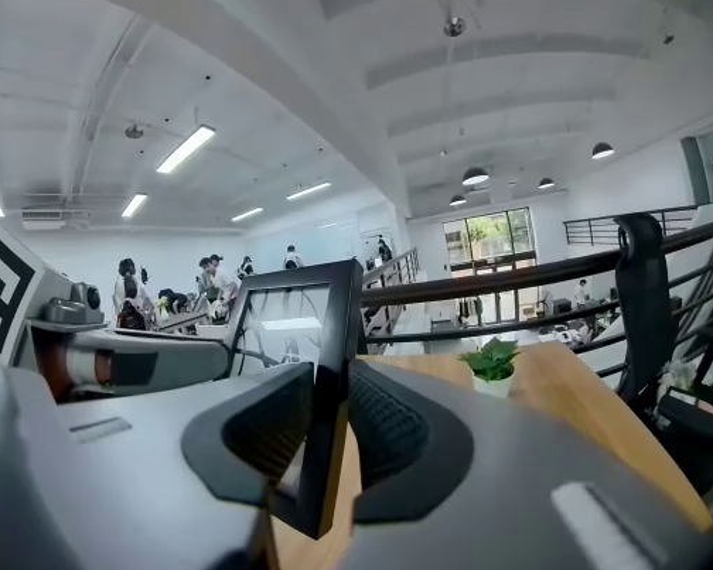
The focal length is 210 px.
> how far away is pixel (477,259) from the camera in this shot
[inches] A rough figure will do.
269 in
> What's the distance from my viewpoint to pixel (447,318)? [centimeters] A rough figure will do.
867 cm
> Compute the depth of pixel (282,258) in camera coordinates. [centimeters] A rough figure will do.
627 cm
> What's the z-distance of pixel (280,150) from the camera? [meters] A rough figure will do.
3.82 m
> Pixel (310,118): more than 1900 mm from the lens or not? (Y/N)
N
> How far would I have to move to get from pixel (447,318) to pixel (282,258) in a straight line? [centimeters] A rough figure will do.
691 cm
